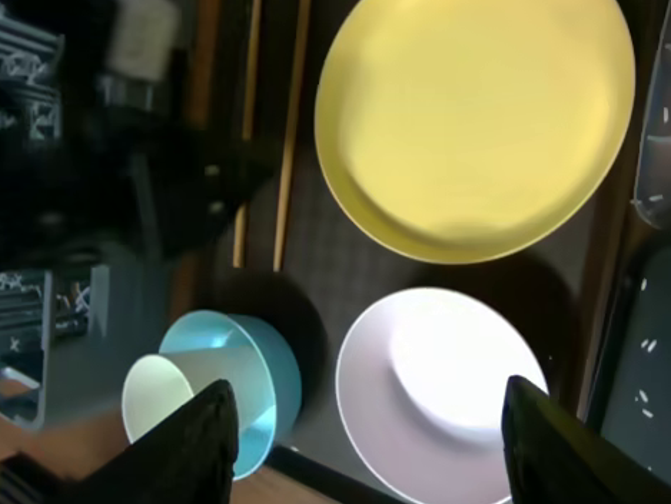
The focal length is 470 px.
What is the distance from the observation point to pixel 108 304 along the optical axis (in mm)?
382

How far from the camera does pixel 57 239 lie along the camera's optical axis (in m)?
0.22

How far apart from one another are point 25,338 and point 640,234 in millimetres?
540

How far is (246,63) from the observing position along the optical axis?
36.7 cm

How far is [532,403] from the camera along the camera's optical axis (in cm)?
7.7

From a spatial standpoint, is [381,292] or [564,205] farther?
[381,292]

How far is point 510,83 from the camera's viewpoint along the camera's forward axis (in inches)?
10.20

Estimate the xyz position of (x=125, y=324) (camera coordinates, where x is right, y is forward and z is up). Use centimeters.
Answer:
(-17.5, 39.7, -6.0)

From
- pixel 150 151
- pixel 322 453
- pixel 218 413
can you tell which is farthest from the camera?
pixel 322 453

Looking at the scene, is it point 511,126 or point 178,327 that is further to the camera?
point 178,327

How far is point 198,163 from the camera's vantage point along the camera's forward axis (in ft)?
0.82

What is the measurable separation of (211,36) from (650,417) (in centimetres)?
40.6

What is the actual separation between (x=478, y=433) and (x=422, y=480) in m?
0.04

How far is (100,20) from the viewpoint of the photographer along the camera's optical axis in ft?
0.72

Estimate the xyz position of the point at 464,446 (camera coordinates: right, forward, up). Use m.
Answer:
(0.078, 0.276, -0.117)

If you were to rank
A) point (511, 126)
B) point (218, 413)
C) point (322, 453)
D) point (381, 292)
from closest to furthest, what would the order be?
point (218, 413)
point (511, 126)
point (381, 292)
point (322, 453)

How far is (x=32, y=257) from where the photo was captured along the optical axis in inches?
8.55

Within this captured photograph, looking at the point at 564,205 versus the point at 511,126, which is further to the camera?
the point at 511,126

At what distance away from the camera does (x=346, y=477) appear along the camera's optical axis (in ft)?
1.08

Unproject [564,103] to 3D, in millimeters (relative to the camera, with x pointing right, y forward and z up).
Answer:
(124, 243, 80)

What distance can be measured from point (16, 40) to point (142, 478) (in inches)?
23.94

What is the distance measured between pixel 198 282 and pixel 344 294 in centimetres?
14.5
